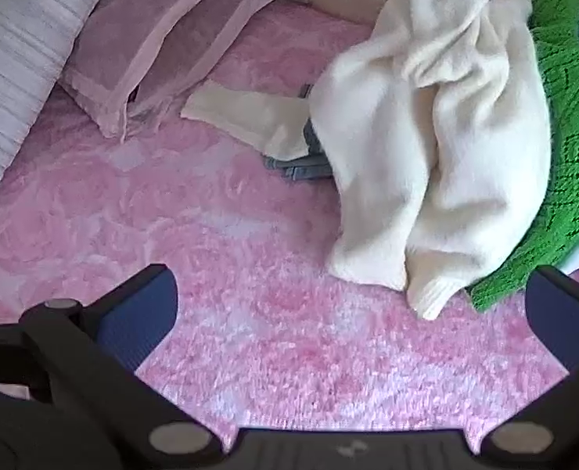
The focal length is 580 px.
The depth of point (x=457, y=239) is 57.2 cm.
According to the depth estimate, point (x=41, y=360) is 8.9 cm from the camera.
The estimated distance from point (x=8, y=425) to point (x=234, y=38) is 94.3 cm.
